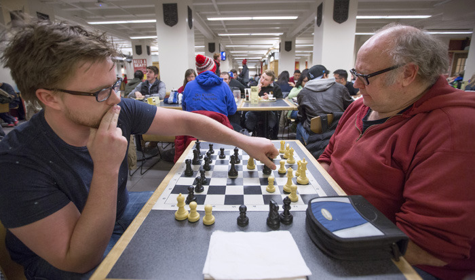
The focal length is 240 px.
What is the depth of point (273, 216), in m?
0.876
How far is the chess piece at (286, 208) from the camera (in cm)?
89.9
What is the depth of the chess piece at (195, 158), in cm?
141.8
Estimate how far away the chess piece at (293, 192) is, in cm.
104.6
